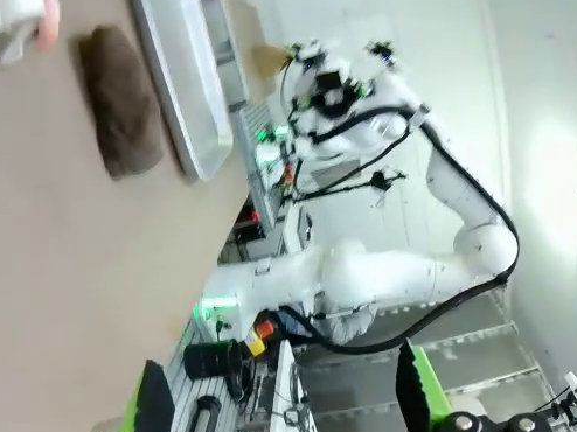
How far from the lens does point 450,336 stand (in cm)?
361.2

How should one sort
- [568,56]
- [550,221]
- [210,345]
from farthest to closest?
[550,221], [568,56], [210,345]

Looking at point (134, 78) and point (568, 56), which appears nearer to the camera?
point (134, 78)

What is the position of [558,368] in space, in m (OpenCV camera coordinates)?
(2.317, 1.237, 2.911)

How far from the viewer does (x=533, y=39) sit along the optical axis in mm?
2626

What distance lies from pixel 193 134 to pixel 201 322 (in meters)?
0.439

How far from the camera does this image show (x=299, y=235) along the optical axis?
9.070 ft

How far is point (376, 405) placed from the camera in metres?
3.206

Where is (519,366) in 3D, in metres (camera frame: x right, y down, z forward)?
(2.000, 1.246, 3.096)

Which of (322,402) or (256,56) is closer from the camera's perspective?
(256,56)

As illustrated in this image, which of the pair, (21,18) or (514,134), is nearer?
(21,18)

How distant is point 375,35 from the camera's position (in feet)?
11.371

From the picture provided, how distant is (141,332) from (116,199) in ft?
0.474

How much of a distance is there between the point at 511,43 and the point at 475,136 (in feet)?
3.087

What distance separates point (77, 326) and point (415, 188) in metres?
3.614

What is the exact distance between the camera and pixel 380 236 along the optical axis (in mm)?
3895

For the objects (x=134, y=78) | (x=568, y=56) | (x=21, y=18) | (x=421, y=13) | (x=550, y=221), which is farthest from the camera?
(x=421, y=13)

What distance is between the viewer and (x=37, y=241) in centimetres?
28.8

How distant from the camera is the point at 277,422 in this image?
1.002m

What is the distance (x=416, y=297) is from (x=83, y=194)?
0.696 metres

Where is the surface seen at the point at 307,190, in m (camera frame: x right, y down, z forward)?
(0.134, -0.176, 2.924)

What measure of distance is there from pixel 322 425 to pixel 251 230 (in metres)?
1.841

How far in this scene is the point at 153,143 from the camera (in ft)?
1.498
